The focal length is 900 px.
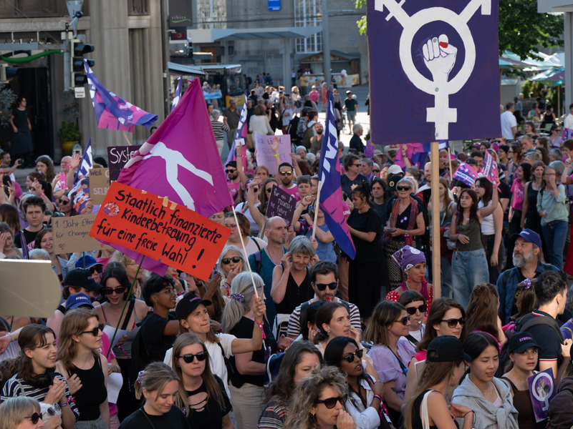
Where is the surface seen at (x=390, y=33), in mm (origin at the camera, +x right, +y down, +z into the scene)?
(834, -1453, 7257)

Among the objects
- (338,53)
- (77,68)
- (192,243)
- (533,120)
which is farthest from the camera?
(338,53)

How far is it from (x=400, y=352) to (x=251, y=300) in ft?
3.96

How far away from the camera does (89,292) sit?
296 inches

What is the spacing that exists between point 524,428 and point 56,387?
3.02 m

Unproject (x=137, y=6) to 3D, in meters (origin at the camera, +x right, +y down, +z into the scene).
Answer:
(-4.99, -6.97, 30.11)

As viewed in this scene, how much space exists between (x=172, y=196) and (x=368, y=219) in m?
4.11

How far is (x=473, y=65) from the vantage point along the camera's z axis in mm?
7439

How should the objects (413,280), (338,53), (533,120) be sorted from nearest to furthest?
(413,280) → (533,120) → (338,53)

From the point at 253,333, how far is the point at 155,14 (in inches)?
985

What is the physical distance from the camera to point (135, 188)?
6.94 meters

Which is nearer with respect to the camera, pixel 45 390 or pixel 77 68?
pixel 45 390

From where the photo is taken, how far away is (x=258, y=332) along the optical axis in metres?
6.76

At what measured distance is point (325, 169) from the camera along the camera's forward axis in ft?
32.0

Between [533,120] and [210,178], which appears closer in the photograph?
[210,178]

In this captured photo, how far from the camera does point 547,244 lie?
1328 cm

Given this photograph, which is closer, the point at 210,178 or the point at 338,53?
the point at 210,178

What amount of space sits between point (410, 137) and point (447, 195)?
4.83m

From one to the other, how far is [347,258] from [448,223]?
1544mm

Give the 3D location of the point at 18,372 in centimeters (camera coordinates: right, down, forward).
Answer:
(-167, 99, 560)

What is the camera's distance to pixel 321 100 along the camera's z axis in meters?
46.2

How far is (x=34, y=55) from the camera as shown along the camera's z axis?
25436 millimetres

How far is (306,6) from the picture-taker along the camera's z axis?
253 ft
